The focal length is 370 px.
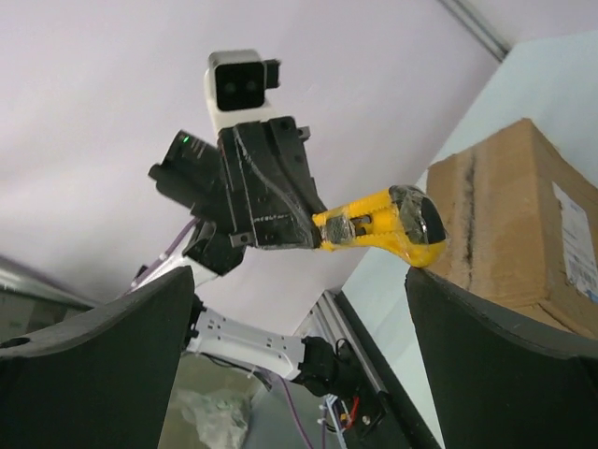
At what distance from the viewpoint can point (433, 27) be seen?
2.676 ft

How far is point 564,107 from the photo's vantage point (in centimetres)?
61.9

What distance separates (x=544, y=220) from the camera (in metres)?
0.359

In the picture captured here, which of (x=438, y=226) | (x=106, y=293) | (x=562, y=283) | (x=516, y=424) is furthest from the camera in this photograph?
(x=106, y=293)

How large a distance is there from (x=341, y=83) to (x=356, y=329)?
55.1 centimetres

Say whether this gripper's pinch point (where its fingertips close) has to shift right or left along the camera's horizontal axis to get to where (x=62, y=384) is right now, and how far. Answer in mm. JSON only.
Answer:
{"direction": "left", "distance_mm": 44}

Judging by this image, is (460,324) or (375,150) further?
(375,150)

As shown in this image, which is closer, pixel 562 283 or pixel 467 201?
pixel 562 283

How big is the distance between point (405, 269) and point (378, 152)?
0.986ft

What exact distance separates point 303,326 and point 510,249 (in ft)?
2.367

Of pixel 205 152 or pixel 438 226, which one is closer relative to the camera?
pixel 438 226

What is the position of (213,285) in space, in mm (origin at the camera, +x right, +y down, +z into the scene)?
(-229, 150, 932)

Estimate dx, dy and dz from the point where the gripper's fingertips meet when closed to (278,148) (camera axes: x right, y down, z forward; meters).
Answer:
(-0.018, -0.079, 0.140)

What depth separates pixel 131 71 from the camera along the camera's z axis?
0.710 meters

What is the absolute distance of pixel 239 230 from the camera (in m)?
0.303

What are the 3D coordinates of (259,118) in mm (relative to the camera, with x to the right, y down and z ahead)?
(-39, -95, 321)

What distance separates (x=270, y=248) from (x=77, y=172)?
0.654 meters

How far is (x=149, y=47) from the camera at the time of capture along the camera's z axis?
0.705m

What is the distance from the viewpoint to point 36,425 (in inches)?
2.55

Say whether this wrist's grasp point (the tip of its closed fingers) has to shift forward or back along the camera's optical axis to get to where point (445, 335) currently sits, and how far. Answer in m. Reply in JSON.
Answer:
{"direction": "back", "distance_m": 0.041}

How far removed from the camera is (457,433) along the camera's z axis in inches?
3.98

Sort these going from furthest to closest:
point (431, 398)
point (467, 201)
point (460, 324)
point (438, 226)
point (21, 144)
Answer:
point (21, 144) → point (431, 398) → point (467, 201) → point (438, 226) → point (460, 324)

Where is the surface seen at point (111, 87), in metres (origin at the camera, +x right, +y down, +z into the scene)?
(-0.376, -0.273, 0.710)

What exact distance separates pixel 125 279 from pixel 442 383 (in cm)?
87.1

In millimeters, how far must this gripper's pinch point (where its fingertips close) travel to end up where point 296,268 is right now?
820

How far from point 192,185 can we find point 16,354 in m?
0.314

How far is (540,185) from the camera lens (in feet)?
1.257
